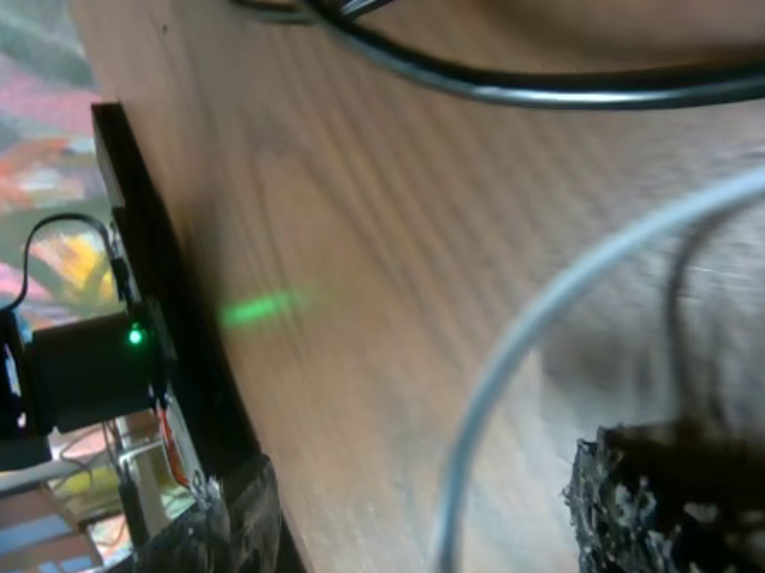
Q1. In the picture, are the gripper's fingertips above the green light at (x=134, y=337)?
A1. No.

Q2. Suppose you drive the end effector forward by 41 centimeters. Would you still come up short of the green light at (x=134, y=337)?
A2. No.

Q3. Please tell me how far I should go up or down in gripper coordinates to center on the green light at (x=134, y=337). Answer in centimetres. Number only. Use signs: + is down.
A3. 7.9

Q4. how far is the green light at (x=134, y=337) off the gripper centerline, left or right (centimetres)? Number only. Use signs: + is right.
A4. -16.5

